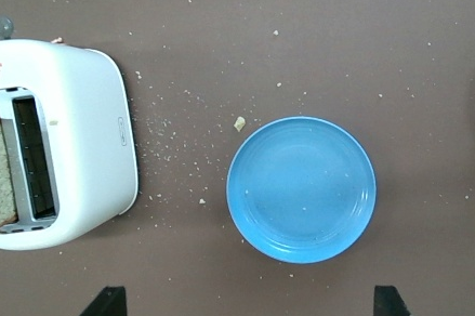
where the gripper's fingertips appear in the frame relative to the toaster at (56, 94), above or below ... Below.
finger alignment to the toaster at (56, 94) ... 21cm left, 8cm up.
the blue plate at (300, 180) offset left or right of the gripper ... 4cm right.
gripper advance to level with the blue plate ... 41cm.
